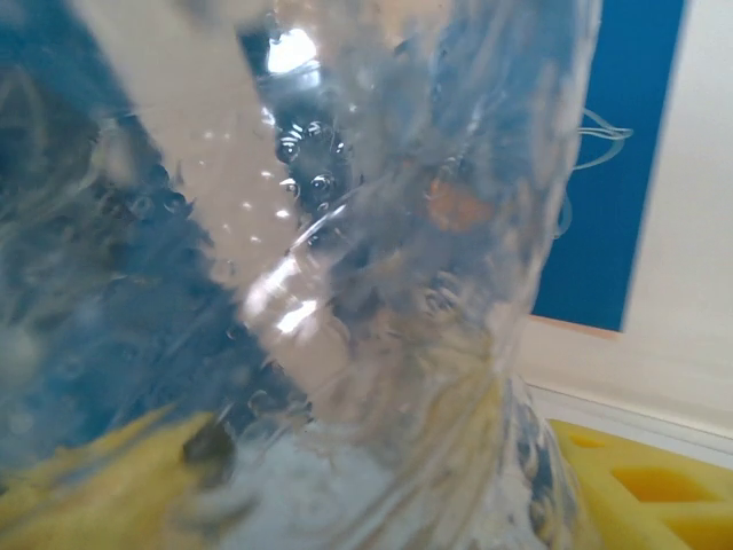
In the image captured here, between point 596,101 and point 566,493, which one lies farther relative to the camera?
point 596,101

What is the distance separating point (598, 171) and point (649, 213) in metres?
0.063

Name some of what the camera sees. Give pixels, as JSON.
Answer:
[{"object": "clear bottle", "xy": [377, 287]}]

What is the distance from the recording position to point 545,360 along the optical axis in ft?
1.987

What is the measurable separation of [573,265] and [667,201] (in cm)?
11.5

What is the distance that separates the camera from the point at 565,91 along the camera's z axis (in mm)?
383

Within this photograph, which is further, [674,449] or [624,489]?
[674,449]

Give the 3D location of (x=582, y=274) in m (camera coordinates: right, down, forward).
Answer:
(0.237, 0.000, 0.494)

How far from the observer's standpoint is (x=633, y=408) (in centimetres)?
57.9

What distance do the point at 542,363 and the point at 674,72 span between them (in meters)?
0.387

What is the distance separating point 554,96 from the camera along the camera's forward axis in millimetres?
386

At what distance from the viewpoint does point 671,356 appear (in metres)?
0.505

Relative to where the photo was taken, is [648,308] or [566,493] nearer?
[566,493]

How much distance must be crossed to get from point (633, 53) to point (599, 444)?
37.3cm

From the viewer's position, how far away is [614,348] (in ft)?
1.760

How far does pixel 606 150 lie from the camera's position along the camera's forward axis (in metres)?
0.399

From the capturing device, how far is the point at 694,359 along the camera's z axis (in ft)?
1.613

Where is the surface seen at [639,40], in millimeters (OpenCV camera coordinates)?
(207, -177, 338)
